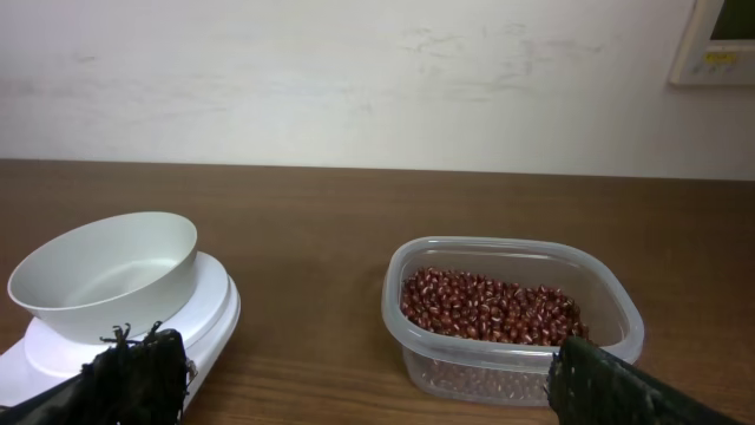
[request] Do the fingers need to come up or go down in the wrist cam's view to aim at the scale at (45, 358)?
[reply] Down.
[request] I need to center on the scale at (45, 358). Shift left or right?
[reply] Left.
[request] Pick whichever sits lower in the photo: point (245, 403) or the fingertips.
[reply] Point (245, 403).
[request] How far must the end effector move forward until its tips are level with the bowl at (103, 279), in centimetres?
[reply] 19.7 cm.
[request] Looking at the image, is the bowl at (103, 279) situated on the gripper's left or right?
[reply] Left.
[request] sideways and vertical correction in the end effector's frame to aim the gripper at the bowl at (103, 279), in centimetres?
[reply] Left by 23.2 cm / down by 11.5 cm.
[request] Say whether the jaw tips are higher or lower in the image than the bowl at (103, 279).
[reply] Lower.
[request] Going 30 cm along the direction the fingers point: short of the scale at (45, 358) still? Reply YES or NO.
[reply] NO.
